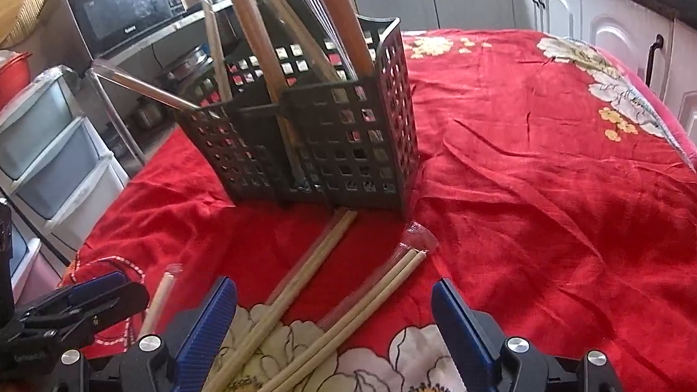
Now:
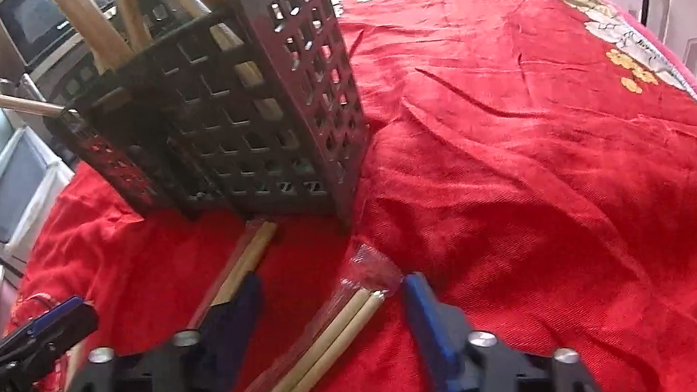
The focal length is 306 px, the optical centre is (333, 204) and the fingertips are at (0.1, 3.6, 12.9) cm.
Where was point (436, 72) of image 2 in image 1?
[467, 123]
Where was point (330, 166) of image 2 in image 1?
[401, 175]
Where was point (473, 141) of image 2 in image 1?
[487, 169]
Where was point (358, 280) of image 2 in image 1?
[410, 243]
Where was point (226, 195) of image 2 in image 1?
[323, 188]
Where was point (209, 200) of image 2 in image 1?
[307, 192]
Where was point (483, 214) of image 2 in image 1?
[489, 209]
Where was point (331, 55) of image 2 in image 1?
[405, 108]
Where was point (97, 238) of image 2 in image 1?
[192, 215]
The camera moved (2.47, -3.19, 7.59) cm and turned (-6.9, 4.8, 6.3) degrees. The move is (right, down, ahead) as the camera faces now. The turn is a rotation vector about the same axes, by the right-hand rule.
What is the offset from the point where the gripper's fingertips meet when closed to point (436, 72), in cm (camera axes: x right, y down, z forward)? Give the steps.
In image 1: (467, 123)
Lens distortion: too large to triangulate
Depth ≈ 17.7 cm
Right of the camera ≈ 6.7 cm
Down from the camera ≈ -8.6 cm
Offset = (right, down, depth) − fingertips = (6.7, -8.6, 17.7) − (0.1, 3.6, 12.9) = (6.6, -12.2, 4.8) cm
Is that point where the fingertips would close? no
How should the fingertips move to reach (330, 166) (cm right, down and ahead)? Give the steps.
In image 1: (401, 175)
Lens distortion: small
Corrected for the turn = (401, 175) rotated by (6.9, -4.8, -6.3) degrees = (370, 132)
Shift in x = 370 − 330 = 40 px
Pixels from centre = 370 − 333 = 37 px
Depth = (focal length × move right − pixels from centre × move ahead) ÷ shift = (306 × 2.47 − 37 × 7.59) ÷ 40 = (755.82 − 280.83) ÷ 40 = 474.99 ÷ 40 = 11.9 cm
Right of the camera = (x − centre x) × depth ÷ focal length = (330 − 333) × 11.9 ÷ 306 = -0.1 cm
Down from the camera = (y − centre y) × depth ÷ focal length = (166 − 204) × 11.9 ÷ 306 = -1.5 cm
Offset = (right, down, depth) − fingertips = (-0.1, -1.5, 11.9) − (0.1, 3.6, 12.9) = (-0.2, -5.1, -1.0) cm
Is that point where the fingertips would close? no
